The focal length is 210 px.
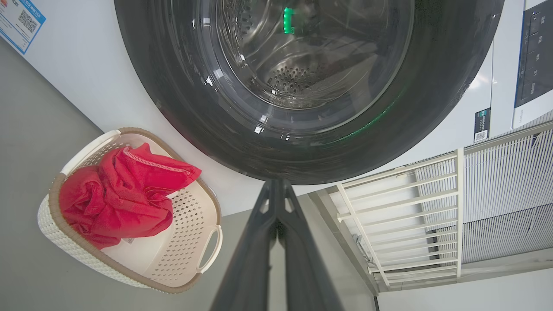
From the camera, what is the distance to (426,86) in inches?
11.46

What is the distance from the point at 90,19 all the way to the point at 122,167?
248mm

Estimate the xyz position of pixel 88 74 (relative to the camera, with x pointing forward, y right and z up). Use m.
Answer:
(0.381, -0.351, 0.141)

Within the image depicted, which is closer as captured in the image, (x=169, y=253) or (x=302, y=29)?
(x=302, y=29)

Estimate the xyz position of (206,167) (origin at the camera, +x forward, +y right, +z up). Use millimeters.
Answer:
(486, -160, -44)

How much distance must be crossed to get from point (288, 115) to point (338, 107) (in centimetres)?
9.1

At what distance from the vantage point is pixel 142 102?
0.402 meters

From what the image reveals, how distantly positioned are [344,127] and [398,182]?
1.219m

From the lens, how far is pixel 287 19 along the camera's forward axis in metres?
0.331

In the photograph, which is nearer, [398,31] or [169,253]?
[398,31]

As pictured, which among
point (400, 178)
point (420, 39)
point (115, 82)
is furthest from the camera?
point (400, 178)

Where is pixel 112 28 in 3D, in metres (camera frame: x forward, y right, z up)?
(0.327, -0.264, 0.194)

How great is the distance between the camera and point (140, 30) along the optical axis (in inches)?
11.44

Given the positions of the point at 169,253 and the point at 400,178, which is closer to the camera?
the point at 169,253

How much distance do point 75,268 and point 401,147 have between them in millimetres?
596

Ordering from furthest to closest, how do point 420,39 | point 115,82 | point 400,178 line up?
point 400,178
point 115,82
point 420,39

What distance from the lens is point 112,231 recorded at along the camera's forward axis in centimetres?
34.2

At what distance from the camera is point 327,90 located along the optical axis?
0.373m

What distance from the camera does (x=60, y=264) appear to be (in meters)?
0.332

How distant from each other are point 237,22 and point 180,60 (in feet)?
0.371

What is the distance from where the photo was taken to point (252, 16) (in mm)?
337

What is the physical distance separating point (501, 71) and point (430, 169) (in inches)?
45.27

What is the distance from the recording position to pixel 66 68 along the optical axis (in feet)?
1.245
